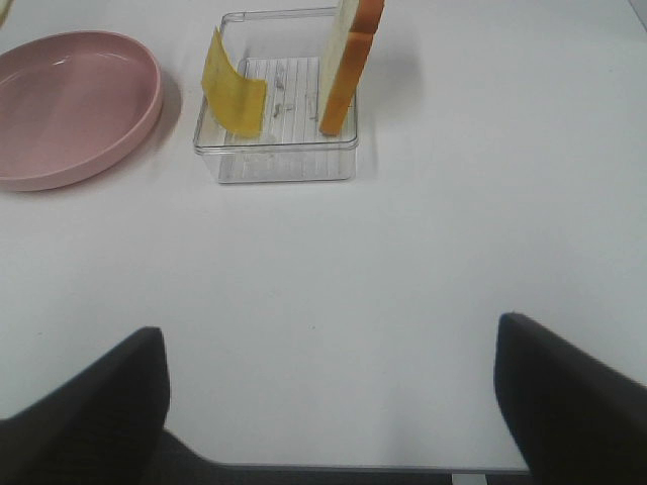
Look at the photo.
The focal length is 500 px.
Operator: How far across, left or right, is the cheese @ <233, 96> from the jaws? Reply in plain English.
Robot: Roughly 8cm left.
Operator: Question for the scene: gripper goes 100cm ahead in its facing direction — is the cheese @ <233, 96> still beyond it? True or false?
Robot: False
